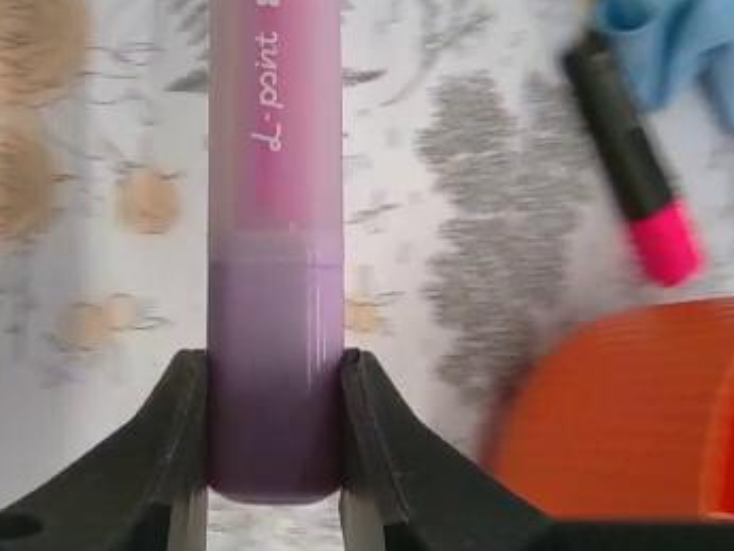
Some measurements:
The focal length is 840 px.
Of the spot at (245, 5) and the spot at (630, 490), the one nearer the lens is the spot at (245, 5).
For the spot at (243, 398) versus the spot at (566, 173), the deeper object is the spot at (566, 173).
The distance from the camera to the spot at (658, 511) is 230 mm.
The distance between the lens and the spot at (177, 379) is 123 mm.
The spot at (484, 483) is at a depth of 89 mm.
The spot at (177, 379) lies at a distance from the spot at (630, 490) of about 159 mm.
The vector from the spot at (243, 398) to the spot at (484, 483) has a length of 56 mm.
